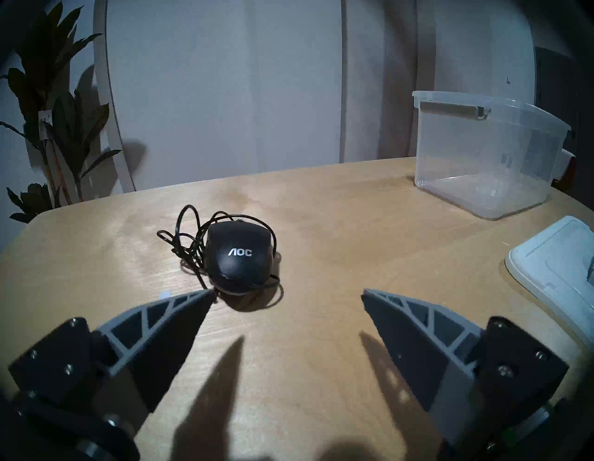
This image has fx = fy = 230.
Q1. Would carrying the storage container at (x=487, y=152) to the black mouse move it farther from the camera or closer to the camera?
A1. Closer

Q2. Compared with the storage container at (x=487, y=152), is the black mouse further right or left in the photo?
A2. Left

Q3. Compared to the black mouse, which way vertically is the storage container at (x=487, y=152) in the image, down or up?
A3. Up

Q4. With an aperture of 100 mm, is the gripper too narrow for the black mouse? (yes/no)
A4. No

